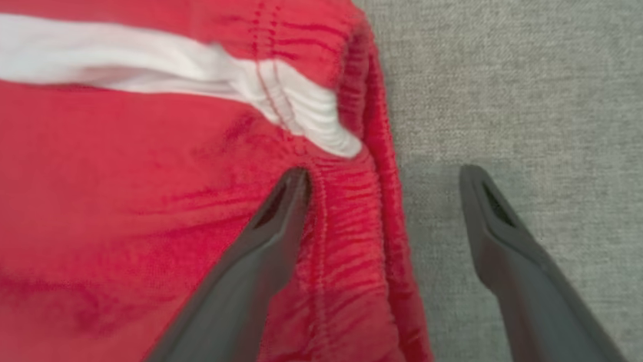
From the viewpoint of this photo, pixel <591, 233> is 9.8cm away.
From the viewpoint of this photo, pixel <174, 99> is 12.0cm away.
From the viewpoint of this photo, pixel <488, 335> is 10.5cm away.
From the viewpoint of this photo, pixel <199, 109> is 11.8cm away.
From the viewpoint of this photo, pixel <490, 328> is 10.5cm away.
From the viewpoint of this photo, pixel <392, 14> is 11.0cm away.
